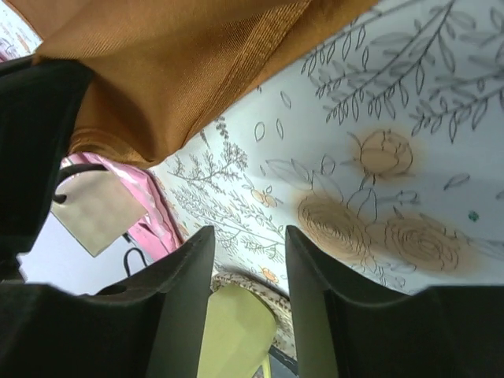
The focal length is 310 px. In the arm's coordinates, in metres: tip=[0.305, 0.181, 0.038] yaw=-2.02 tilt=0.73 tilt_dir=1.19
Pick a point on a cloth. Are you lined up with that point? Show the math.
Cloth: at (172, 62)
Where the gripper would land if lowered vertically: (282, 200)
Offset right in the picture ≈ -0.046 m
Offset up in the picture ≈ 0.066 m
Picture right, in the arm's axes = (cos(yaw), sin(yaw)) = (cos(-2.02), sin(-2.02)) = (-0.434, -0.901)
Picture up, in the arm's axes = (-sin(yaw), cos(yaw)) = (0.901, -0.434)
Move = offset right × picture right + offset up × picture up = -0.046 × (-0.434, -0.901) + 0.066 × (0.901, -0.434) = (0.079, 0.013) m
New position = tip + move = (0.305, 0.181) + (0.079, 0.013) = (0.384, 0.194) m
Distance to move = √(0.079² + 0.013²) = 0.080 m
Lined up (within 0.02 m)? 0.080 ≥ 0.02, so no
